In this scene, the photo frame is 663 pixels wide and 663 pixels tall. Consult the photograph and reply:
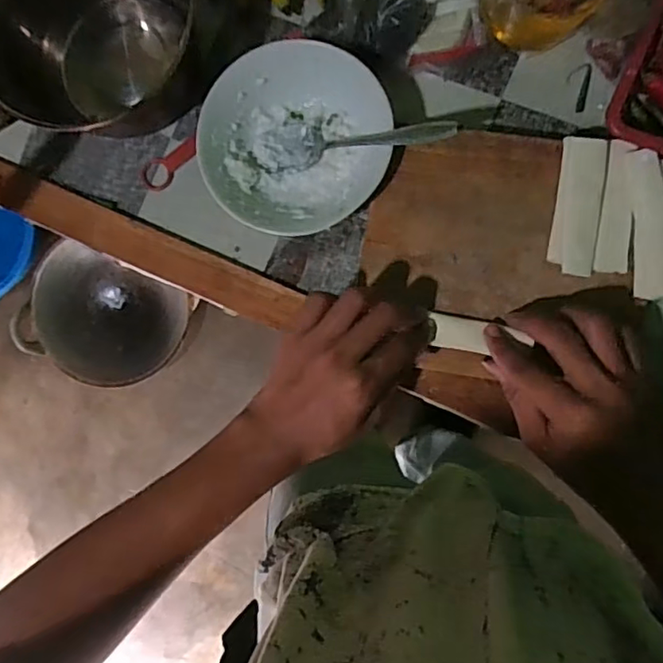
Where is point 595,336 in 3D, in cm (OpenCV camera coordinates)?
(17.6, 0.3, 38.2)

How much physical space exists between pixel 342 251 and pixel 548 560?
301 mm

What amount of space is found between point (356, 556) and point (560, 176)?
0.342 metres

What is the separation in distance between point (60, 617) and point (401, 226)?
0.352 metres

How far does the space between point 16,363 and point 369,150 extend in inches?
50.59

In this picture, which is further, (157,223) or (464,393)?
(157,223)

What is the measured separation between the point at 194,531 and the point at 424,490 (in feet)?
0.709

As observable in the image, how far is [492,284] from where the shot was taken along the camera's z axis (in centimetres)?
44.6

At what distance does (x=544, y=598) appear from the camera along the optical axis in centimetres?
37.7

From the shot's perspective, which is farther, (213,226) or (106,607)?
(213,226)

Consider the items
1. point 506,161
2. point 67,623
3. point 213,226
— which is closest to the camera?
point 67,623

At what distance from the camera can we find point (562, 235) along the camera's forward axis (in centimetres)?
43.1

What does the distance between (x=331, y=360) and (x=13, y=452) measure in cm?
135.7

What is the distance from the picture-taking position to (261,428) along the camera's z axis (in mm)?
413

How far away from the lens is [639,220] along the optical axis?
1.409ft

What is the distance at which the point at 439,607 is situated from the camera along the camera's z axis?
0.339 meters

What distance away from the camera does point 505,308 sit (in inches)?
17.50

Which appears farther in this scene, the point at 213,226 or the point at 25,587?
the point at 213,226

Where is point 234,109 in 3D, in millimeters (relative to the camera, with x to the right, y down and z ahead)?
(-79, -183, 472)

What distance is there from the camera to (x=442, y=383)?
0.472 metres

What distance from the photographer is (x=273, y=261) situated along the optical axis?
502 mm

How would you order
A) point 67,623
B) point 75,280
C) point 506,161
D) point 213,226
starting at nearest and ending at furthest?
point 67,623, point 506,161, point 213,226, point 75,280

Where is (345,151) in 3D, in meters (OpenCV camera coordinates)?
(0.012, -0.150, 0.478)
